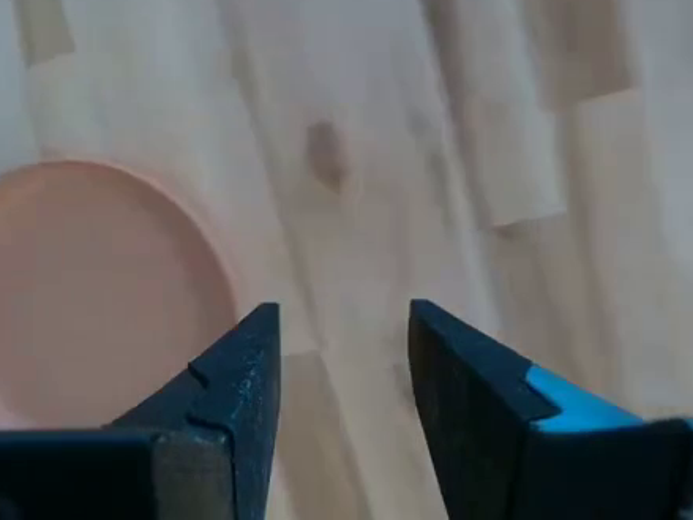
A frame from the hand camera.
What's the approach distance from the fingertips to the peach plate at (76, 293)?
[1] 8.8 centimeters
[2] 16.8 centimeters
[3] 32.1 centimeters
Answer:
2
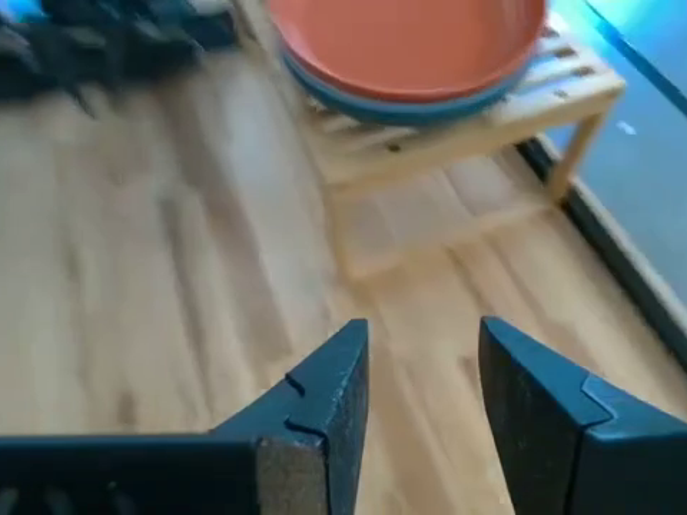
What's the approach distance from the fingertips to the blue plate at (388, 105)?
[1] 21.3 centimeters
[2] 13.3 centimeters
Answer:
1
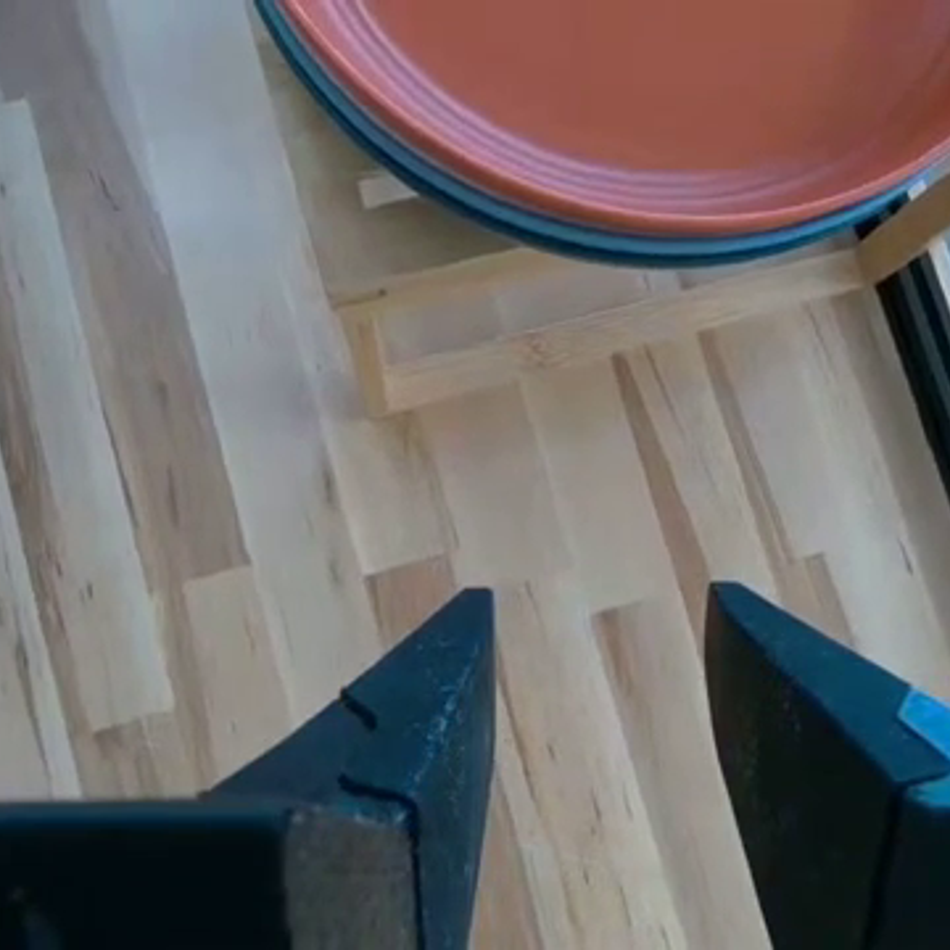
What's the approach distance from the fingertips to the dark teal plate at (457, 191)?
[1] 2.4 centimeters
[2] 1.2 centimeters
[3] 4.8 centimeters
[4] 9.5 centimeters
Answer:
4
